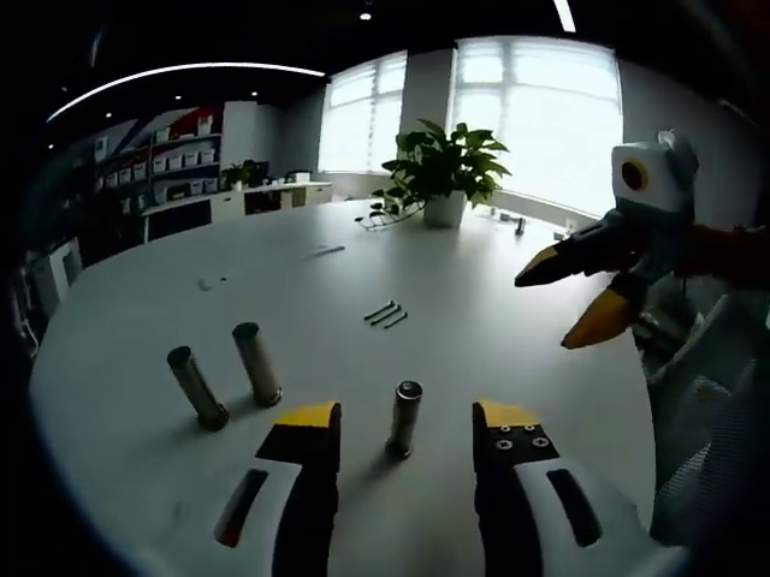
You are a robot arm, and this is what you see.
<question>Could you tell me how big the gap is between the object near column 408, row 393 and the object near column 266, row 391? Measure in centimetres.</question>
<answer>~8.8 centimeters.</answer>
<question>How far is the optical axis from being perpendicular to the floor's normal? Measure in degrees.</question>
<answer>~26°.</answer>
